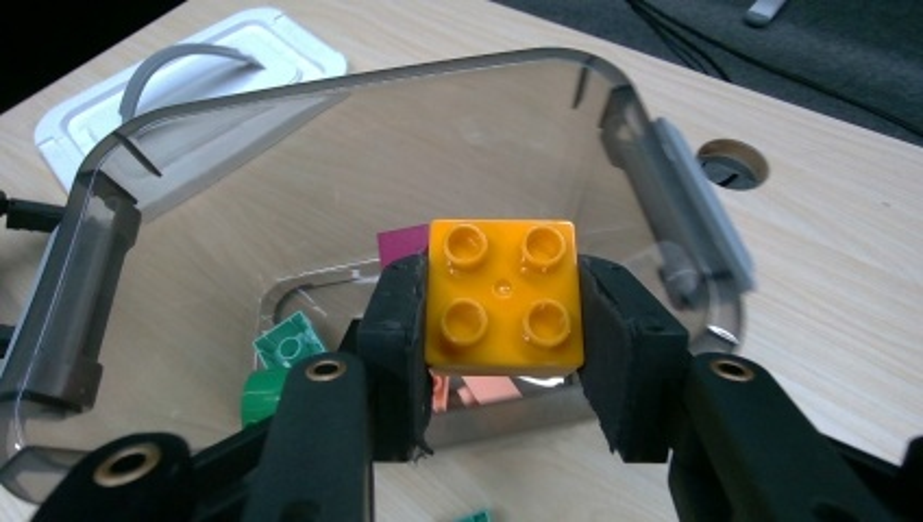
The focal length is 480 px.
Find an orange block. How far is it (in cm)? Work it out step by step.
Location: (503, 329)
Opposite edges: (503, 220), (503, 373)
Apparent size = 373 - 220 = 153 px
True size ~ 3.3 cm
Distance = focal length * true size / apparent size = 480 * 3.3 / 153 = 10.4 cm
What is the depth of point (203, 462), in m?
0.062
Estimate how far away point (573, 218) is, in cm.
27.0
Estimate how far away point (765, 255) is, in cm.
30.1
